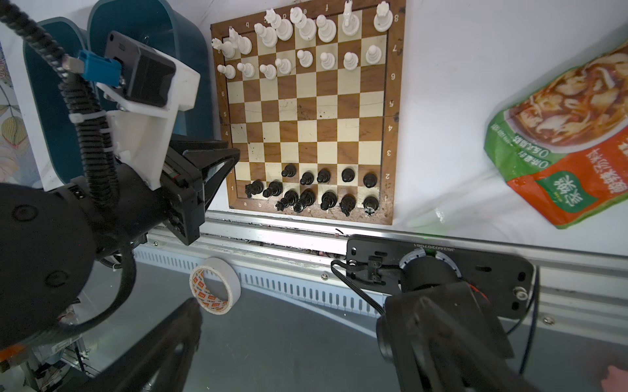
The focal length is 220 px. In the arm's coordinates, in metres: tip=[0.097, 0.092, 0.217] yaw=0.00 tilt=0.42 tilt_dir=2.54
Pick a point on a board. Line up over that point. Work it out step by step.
Board: at (317, 119)
Spot straight below the gripper: (357, 193)
Offset right in the picture: about -0.052 m
Offset up in the picture: about 0.083 m
Picture right, in the arm's axes = (cos(yaw), sin(yaw)) = (cos(0.00), sin(0.00)) = (1.000, 0.000)
Picture up, in the arm's axes = (-sin(yaw), cos(yaw)) = (0.000, 1.000)
Move = offset right * picture right + offset up * picture up = -0.052 * (1.000, 0.000) + 0.083 * (0.000, 1.000) = (-0.052, 0.083) m
Goal = tip + move = (0.097, 0.092) + (-0.052, 0.083) = (0.045, 0.175) m
Distance to move = sqrt((-0.052)^2 + 0.083^2) = 0.098 m
Already lined up (within 0.02 m)? 0.098 >= 0.02, so no
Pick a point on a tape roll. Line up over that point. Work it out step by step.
Tape roll: at (217, 305)
Spot straight below the gripper: (357, 193)
Offset right in the picture: about -0.242 m
Offset up in the picture: about -0.222 m
Picture right, in the arm's axes = (cos(yaw), sin(yaw)) = (cos(0.00), sin(0.00)) = (1.000, 0.000)
Picture up, in the arm's axes = (-sin(yaw), cos(yaw)) = (0.000, 1.000)
Move = offset right * picture right + offset up * picture up = -0.242 * (1.000, 0.000) + (-0.222) * (0.000, 1.000) = (-0.242, -0.222) m
Goal = tip + move = (0.097, 0.092) + (-0.242, -0.222) = (-0.145, -0.130) m
Distance to move = sqrt((-0.242)^2 + (-0.222)^2) = 0.328 m
Already lined up (within 0.02 m)? 0.328 >= 0.02, so no
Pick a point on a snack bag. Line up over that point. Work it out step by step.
Snack bag: at (557, 140)
Spot straight below the gripper: (357, 193)
Offset right in the picture: about 0.175 m
Offset up in the picture: about 0.061 m
Picture right, in the arm's axes = (cos(yaw), sin(yaw)) = (cos(0.00), sin(0.00)) = (1.000, 0.000)
Picture up, in the arm's axes = (-sin(yaw), cos(yaw)) = (0.000, 1.000)
Move = offset right * picture right + offset up * picture up = 0.175 * (1.000, 0.000) + 0.061 * (0.000, 1.000) = (0.175, 0.061) m
Goal = tip + move = (0.097, 0.092) + (0.175, 0.061) = (0.272, 0.153) m
Distance to move = sqrt(0.175^2 + 0.061^2) = 0.185 m
Already lined up (within 0.02 m)? 0.185 >= 0.02, so no
